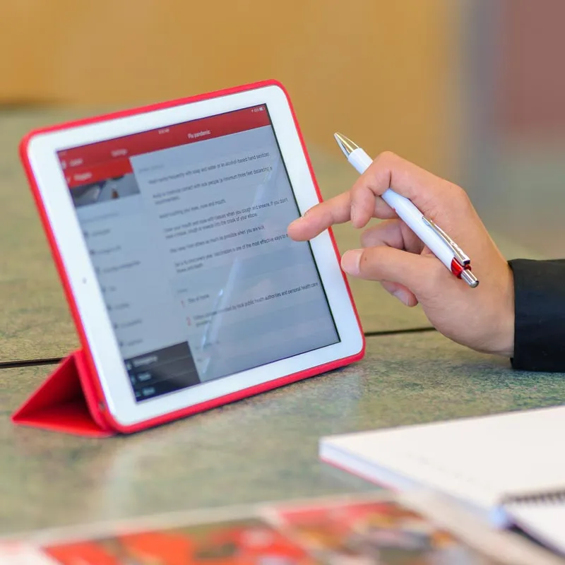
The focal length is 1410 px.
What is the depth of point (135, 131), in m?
0.815
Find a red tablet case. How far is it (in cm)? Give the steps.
Location: (80, 373)
Endpoints: (77, 433), (232, 88)
Span in the image = √((232 - 77)² + (433 - 88)²) = 378 px
Real span ≈ 21.5 cm
Distance from the camera = focal length × real span / span in the image = 1410 × 21.5 / 378 = 80.2 cm
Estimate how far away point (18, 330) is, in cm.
99.4
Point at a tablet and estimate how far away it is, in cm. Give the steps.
Location: (190, 253)
Endpoints: (125, 112), (258, 389)
Span in the image = √((258 - 125)² + (389 - 112)²) = 307 px
Real span ≈ 18.0 cm
Distance from the camera = focal length × real span / span in the image = 1410 × 18.0 / 307 = 82.7 cm
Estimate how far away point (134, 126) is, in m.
0.815
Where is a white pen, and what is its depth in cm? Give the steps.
Location: (414, 218)
Endpoints: (334, 135), (477, 284)
Span in the image = √((477 - 334)² + (284 - 135)²) = 207 px
Real span ≈ 12.7 cm
Distance from the camera = focal length × real span / span in the image = 1410 × 12.7 / 207 = 86.5 cm
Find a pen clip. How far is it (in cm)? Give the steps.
Location: (448, 242)
Endpoints: (424, 216), (468, 264)
Span in the image = √((468 - 424)² + (264 - 216)²) = 65 px
Real span ≈ 3.9 cm
Distance from the camera = focal length × real span / span in the image = 1410 × 3.9 / 65 = 84.6 cm
